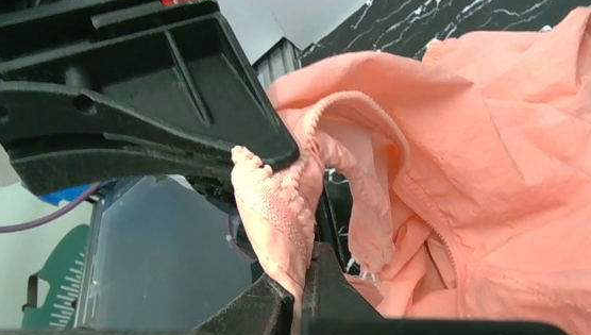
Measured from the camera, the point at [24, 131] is 0.182 meters away.
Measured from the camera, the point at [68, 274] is 1.348 meters away.
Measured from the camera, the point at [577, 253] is 0.294 meters away.
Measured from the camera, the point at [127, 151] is 0.187 meters away.
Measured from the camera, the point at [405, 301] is 0.350 meters away.
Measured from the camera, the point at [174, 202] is 0.794 meters away.
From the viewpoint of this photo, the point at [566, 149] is 0.338 meters away.
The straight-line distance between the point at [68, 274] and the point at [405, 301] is 1.256 meters.
